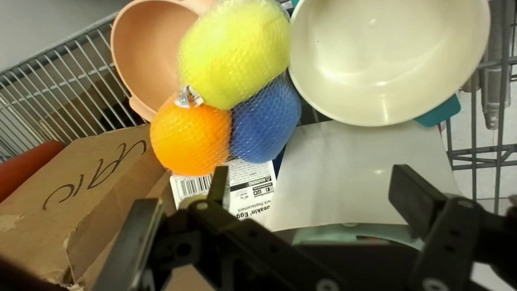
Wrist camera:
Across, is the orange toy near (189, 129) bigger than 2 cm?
yes

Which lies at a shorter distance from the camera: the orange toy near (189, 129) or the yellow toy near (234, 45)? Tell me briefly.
the yellow toy

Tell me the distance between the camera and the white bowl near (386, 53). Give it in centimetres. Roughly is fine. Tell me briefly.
Roughly 23 cm from the viewpoint.

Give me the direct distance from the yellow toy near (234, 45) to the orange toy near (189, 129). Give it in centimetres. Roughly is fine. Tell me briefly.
Roughly 7 cm in a straight line.

